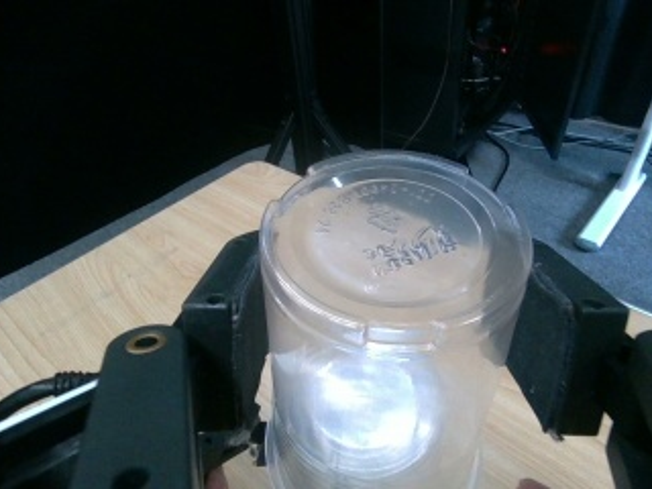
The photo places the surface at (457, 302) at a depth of 76 millimeters.
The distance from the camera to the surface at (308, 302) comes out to 76 millimeters.
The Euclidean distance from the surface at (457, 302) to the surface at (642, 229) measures 1600 millimeters.
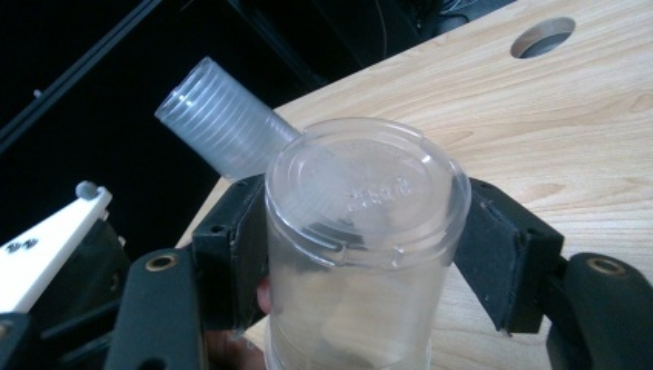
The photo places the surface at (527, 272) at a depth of 73 millimeters.
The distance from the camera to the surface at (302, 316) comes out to 92 millimeters.
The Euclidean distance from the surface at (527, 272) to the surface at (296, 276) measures 53 millimeters.
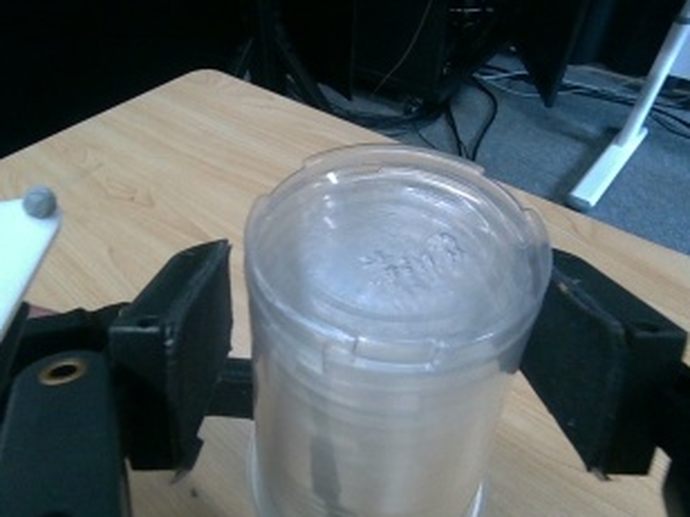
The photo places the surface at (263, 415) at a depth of 117 millimeters.
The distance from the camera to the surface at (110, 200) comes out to 379 millimeters.
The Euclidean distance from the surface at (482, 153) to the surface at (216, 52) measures 878 millimeters.
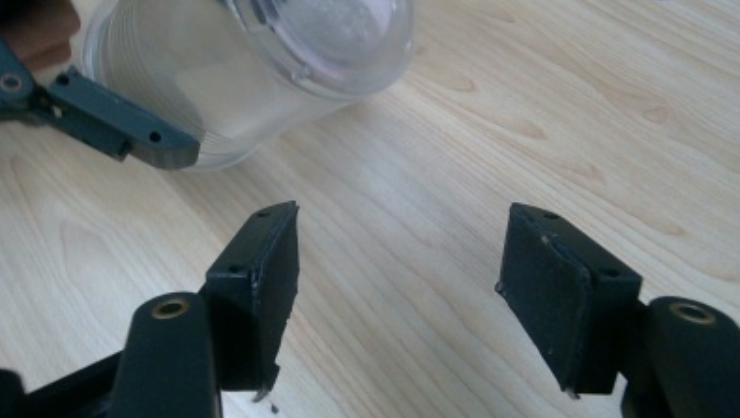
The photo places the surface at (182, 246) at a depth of 206 millimeters.
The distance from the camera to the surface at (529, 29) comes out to 269 millimeters.
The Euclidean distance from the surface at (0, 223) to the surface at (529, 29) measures 333 millimeters.
